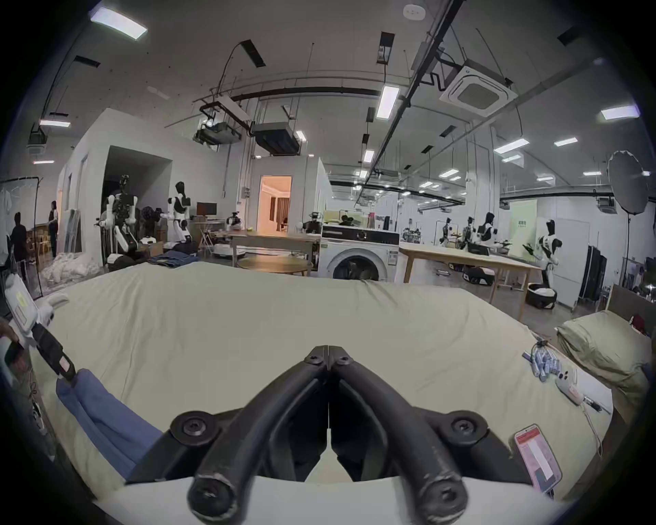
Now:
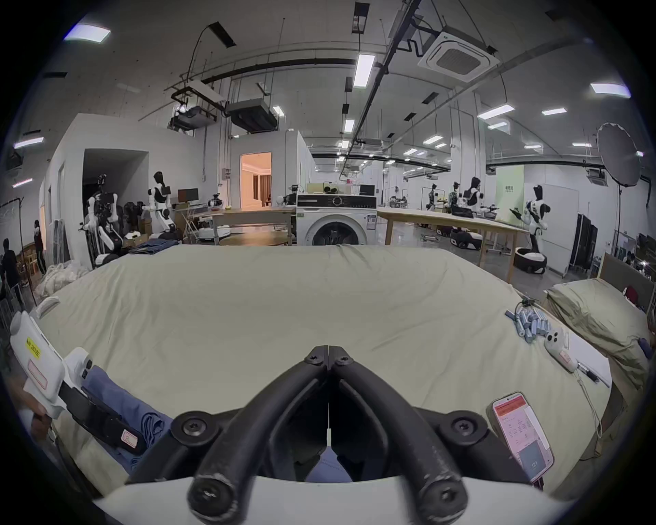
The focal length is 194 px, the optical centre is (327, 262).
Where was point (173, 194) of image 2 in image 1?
[192, 206]
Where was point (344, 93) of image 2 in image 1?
[365, 123]
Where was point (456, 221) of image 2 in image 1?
[474, 260]
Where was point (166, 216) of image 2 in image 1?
[183, 227]
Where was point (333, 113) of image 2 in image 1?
[353, 143]
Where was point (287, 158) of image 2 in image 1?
[307, 184]
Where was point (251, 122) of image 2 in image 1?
[274, 144]
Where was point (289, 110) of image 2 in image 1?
[311, 136]
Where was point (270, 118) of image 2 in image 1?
[293, 142]
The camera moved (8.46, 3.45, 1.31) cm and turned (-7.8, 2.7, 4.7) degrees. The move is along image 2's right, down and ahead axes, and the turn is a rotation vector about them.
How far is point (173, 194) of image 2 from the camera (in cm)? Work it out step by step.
In image 1: (192, 206)
Lens distortion: too large to triangulate
Depth by eye: about 396.4 cm
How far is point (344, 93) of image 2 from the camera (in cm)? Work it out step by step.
In image 1: (365, 123)
Lens distortion: too large to triangulate
Depth by eye: about 564.5 cm
